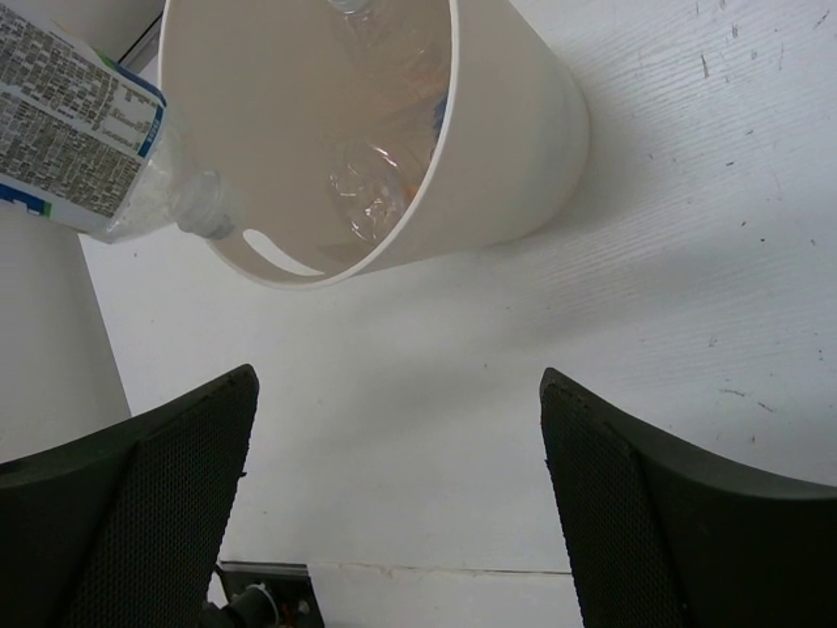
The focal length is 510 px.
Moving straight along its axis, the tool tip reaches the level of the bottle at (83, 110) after 9.1 cm.
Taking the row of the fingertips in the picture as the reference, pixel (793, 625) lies below it.
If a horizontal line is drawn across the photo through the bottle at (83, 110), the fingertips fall below it.
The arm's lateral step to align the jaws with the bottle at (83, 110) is 11.5 cm to the left.
